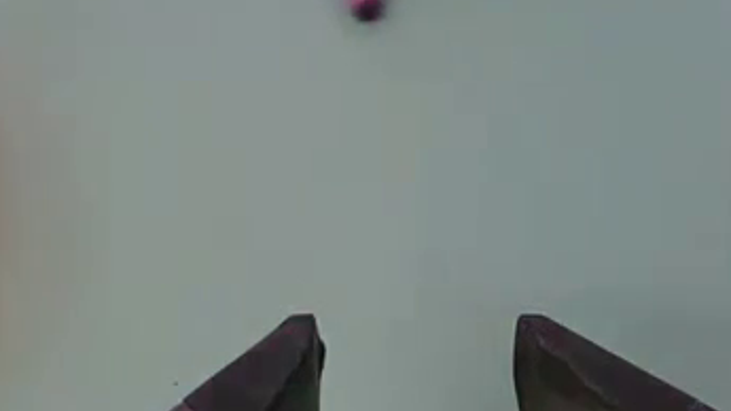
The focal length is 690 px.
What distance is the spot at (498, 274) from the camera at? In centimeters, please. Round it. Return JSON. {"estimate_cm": 17}
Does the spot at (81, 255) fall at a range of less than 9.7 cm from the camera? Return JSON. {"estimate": false}
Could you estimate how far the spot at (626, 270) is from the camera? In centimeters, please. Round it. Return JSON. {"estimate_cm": 16}
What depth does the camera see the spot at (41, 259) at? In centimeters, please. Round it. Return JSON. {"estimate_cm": 22}
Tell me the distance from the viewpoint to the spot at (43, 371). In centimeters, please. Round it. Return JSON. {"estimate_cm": 21}
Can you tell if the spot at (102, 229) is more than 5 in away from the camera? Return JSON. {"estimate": true}
